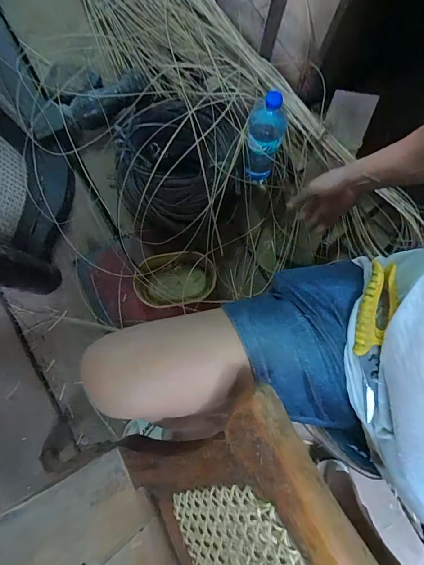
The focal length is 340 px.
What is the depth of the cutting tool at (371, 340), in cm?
36.4
